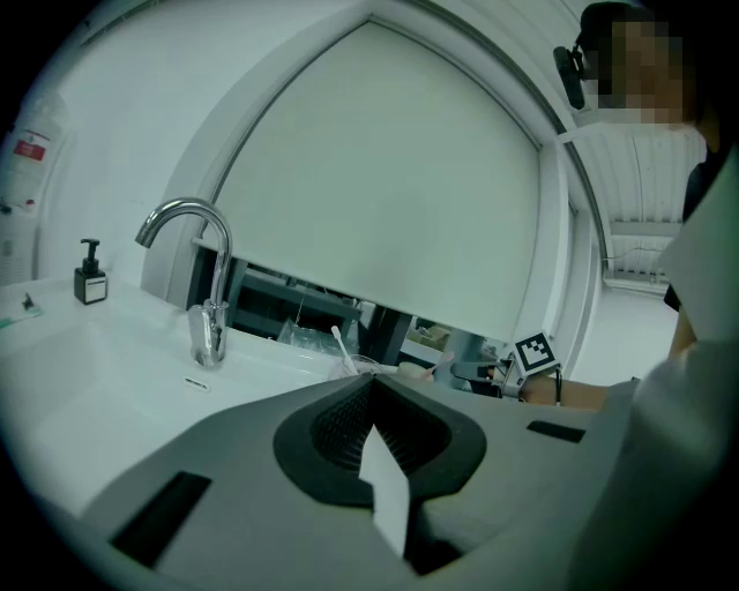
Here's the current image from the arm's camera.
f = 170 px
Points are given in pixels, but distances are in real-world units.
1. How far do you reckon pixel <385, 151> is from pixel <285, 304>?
roughly 99.3 centimetres
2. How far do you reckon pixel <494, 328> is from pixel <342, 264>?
roughly 88.0 centimetres
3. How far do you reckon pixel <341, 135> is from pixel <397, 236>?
roughly 41.1 centimetres
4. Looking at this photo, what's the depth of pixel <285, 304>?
It's roughly 106.2 centimetres from the lens.
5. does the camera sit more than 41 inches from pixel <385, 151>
Nope.
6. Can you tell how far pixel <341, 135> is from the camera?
Roughly 47.4 centimetres from the viewpoint.
